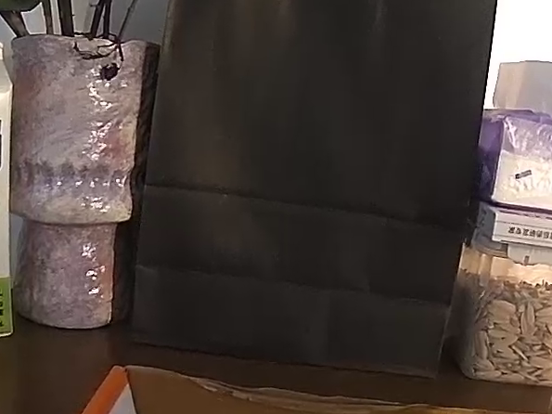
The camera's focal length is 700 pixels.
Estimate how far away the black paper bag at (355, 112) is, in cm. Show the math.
Real size ≈ 24.7 cm
Edges: (156, 85), (478, 129)
Apparent size = √((478 - 156)² + (129 - 85)²) = 325 px
Depth = focal length × real size / apparent size = 700 × 24.7 / 325 = 53.2 cm
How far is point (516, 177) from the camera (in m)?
0.492
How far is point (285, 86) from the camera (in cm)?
50.9
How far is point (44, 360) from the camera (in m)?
0.498
